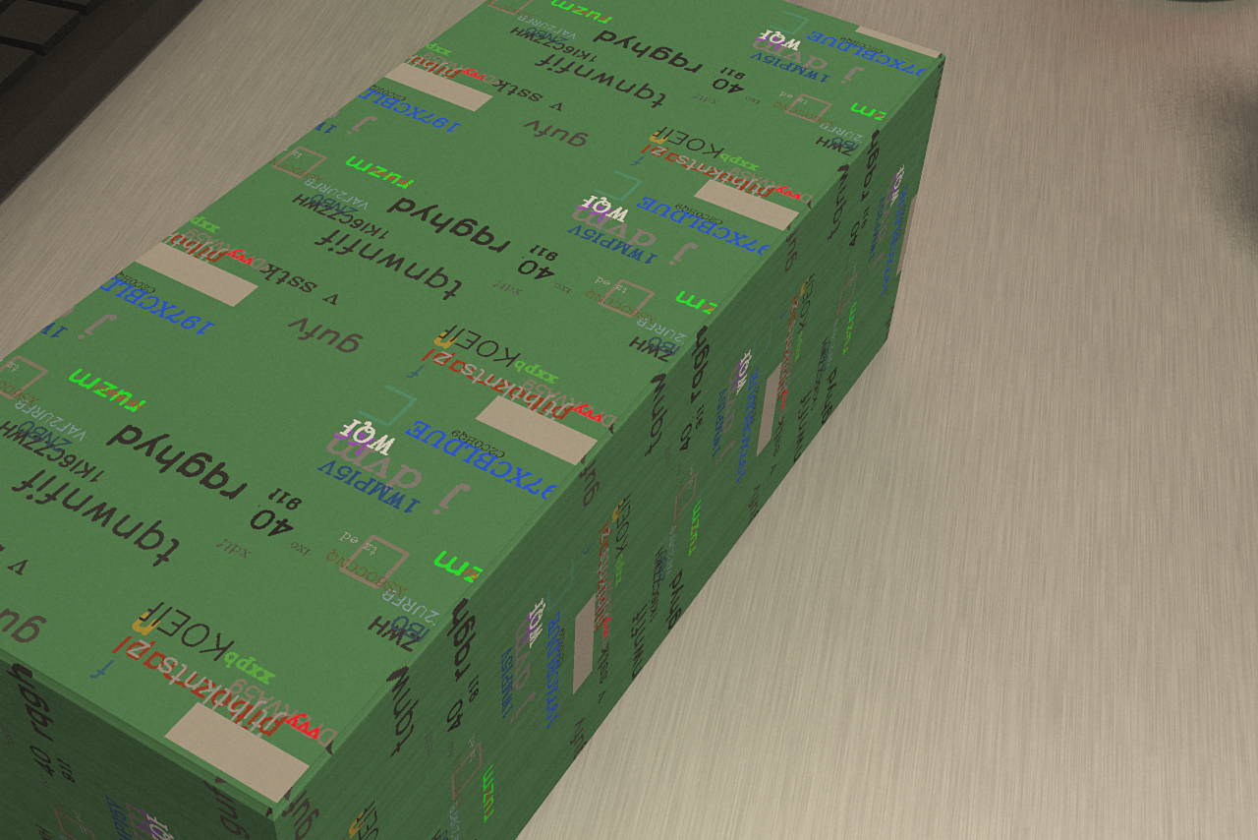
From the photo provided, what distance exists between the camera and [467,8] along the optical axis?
42.7 centimetres

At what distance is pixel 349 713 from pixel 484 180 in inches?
4.03

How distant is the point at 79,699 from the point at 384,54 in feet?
0.845

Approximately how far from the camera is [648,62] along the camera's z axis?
0.284m

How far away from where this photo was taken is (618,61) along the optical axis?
0.931 ft

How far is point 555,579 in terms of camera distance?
22.1 cm

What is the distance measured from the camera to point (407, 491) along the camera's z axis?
20.8cm

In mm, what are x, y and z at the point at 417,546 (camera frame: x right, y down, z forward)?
(-26, 16, 201)

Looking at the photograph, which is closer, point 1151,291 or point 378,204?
point 378,204

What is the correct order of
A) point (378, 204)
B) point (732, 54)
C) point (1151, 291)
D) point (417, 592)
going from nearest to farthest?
point (417, 592) < point (378, 204) < point (732, 54) < point (1151, 291)

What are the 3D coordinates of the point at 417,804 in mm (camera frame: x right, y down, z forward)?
(-27, 49, 208)

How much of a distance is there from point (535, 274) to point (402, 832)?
0.270 ft

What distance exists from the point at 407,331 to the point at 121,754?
72 mm

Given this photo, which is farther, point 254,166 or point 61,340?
point 254,166

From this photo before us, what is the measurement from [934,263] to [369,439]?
0.180 meters

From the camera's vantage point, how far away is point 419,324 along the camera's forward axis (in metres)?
0.231

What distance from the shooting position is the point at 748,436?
275 millimetres

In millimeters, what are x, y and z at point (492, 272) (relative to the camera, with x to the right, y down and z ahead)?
(-20, -22, 240)

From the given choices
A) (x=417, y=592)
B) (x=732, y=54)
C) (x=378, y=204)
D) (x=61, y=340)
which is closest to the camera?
(x=417, y=592)

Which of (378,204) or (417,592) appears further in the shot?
(378,204)

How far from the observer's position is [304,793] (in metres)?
0.177

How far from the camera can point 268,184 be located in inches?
9.98

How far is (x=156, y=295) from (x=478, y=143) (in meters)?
0.060
